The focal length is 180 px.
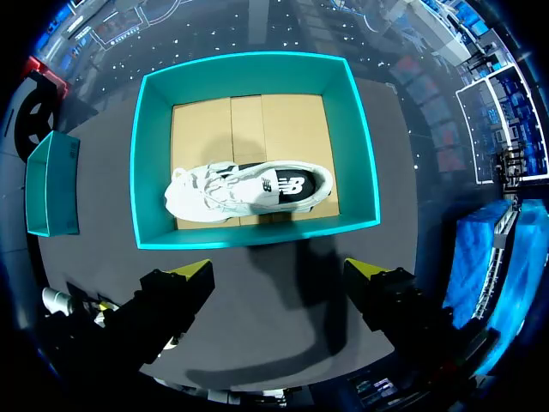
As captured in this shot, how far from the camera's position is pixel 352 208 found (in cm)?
32.3

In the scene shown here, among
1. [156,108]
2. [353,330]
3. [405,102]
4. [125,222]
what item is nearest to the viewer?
[156,108]

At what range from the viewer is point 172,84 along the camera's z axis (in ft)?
0.844

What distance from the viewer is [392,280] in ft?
0.220

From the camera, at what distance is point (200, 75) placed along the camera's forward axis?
0.834 feet

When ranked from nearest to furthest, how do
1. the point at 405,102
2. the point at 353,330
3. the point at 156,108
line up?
the point at 156,108
the point at 353,330
the point at 405,102

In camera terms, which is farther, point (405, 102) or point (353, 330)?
point (405, 102)

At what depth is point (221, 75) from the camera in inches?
10.71

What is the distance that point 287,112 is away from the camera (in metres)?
0.369

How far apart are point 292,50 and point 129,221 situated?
61.3 centimetres

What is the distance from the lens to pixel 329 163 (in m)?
0.380

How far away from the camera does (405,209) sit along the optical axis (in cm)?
41.0

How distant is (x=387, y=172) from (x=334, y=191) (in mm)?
169

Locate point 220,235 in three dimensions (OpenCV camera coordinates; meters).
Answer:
(-0.089, 0.058, 0.269)

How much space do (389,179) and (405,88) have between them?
362mm

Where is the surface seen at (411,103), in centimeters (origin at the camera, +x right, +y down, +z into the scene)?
(44.7, -31.7, 42.8)

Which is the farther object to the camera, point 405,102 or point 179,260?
point 405,102

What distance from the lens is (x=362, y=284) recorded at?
3.19 inches

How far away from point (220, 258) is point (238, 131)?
0.880ft

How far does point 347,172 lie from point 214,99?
12.76 inches

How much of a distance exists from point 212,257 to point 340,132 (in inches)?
14.41

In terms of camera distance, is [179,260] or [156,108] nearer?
[156,108]

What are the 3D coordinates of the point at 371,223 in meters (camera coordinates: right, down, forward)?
(0.139, 0.038, 0.244)
